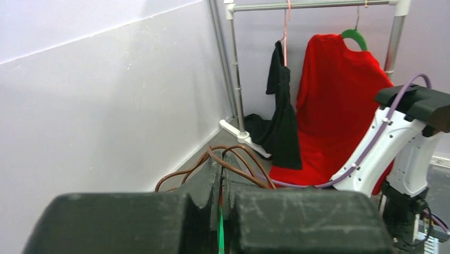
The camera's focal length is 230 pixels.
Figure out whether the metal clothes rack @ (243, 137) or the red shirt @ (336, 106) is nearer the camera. the red shirt
